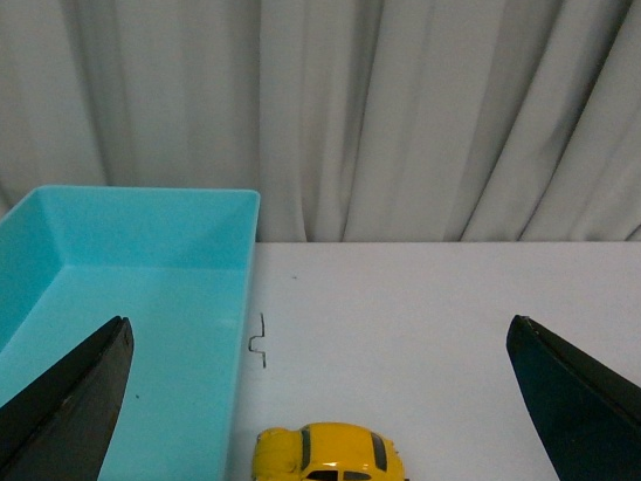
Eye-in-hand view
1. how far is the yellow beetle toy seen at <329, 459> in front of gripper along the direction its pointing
That'd be 108 mm.
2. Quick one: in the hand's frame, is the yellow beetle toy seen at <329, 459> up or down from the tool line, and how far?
Shift 217 mm down.
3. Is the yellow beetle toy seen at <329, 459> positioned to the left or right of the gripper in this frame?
The answer is right.
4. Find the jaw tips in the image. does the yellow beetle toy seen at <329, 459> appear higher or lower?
In the image, the yellow beetle toy seen at <329, 459> appears lower than the jaw tips.
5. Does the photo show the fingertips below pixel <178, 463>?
No.
